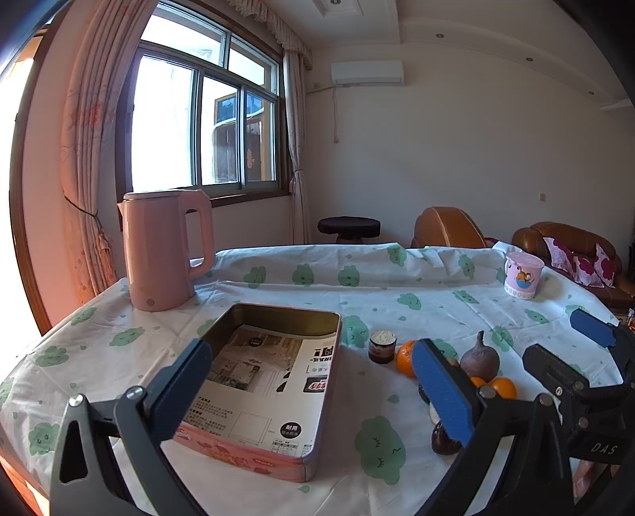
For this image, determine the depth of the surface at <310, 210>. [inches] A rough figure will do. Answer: 107
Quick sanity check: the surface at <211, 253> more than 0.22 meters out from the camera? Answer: Yes
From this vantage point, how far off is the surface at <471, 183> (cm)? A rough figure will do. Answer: 204
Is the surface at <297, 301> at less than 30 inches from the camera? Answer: Yes
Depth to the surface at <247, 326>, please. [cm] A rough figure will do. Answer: 34
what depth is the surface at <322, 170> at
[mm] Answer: 2540
